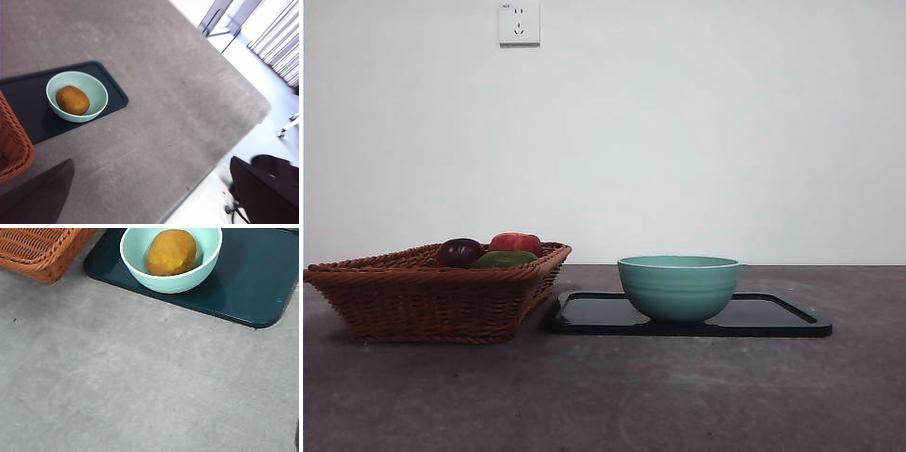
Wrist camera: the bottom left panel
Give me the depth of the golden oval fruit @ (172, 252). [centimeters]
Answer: Approximately 49.3 centimeters.
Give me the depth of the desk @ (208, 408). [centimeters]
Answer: Approximately 42.7 centimeters.
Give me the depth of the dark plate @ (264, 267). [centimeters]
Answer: Approximately 51.5 centimeters.
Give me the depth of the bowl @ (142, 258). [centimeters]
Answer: Approximately 52.5 centimeters.
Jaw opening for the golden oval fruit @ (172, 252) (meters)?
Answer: Approximately 0.058 meters.
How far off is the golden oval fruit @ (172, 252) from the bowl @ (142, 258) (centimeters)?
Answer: Approximately 4.6 centimeters.
